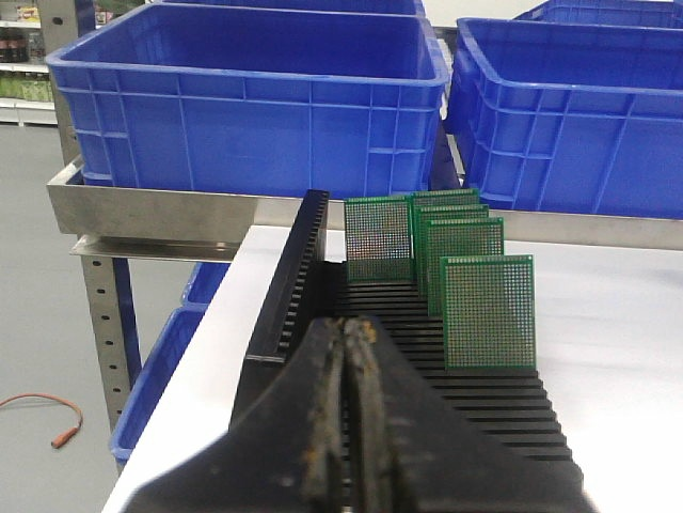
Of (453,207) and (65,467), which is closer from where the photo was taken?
(453,207)

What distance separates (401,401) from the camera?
80 millimetres

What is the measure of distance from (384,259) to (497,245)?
103 millimetres

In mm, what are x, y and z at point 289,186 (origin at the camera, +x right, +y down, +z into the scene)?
(-62, -54, 612)

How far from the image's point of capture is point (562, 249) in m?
0.599

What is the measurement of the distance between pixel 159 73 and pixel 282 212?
7.75 inches

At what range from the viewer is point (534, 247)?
0.602 metres

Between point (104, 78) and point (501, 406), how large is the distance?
0.485 m

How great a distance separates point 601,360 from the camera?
16.41 inches

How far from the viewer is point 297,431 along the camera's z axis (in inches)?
2.80

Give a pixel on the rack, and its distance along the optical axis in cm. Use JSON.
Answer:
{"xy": [311, 268], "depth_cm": 36.3}

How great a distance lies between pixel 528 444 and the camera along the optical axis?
0.959 ft

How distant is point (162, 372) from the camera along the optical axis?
37.44 inches

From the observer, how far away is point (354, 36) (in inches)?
31.66

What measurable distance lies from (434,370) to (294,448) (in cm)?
30.1

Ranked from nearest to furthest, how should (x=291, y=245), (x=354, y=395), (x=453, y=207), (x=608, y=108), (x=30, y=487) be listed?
(x=354, y=395)
(x=291, y=245)
(x=453, y=207)
(x=608, y=108)
(x=30, y=487)

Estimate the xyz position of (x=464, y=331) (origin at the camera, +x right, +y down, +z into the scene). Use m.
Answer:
(0.082, 0.066, 0.351)

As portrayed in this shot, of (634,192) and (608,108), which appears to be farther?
(634,192)
